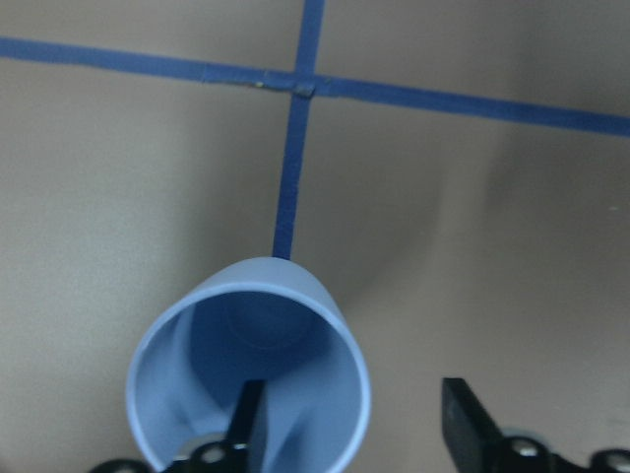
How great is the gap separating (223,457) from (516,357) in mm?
202

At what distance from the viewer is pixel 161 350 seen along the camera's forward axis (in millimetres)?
164

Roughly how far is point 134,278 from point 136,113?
0.085 m

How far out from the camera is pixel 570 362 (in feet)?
0.851

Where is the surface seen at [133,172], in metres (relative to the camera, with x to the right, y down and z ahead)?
(-0.094, -0.033, 0.232)

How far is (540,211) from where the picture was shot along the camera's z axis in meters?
0.244

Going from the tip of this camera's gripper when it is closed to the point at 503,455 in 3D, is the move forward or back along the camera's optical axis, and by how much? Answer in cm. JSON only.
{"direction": "back", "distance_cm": 5.4}

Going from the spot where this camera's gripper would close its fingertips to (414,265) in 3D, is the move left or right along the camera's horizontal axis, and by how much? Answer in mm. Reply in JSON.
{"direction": "right", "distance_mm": 40}

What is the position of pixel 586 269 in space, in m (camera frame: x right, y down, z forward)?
(0.147, 0.017, 0.250)

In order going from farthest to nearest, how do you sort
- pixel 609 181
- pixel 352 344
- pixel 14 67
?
pixel 609 181 → pixel 14 67 → pixel 352 344

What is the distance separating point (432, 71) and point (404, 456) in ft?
0.703

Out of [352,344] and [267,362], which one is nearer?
[352,344]

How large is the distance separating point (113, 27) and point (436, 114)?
0.164 m

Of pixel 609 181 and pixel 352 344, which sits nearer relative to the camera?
pixel 352 344

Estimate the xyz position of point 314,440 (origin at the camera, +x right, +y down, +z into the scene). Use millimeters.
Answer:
(-1, 76, 172)

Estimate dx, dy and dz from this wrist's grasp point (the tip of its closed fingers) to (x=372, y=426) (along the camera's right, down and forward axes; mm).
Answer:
(19, 50, 102)

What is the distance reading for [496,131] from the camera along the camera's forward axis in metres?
0.235

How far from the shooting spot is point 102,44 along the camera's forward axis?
22.1 centimetres

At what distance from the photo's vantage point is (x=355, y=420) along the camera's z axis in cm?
15.6

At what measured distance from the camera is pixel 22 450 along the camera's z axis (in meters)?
0.256

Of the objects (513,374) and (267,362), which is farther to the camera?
(513,374)

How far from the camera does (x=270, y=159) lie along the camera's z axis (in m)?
0.234

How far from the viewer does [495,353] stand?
0.842 ft

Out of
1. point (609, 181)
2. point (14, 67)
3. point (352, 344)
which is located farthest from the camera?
point (609, 181)

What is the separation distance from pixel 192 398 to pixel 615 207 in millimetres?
234

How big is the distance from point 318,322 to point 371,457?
3.63 inches

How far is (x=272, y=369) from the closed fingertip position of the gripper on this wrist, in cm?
8.0
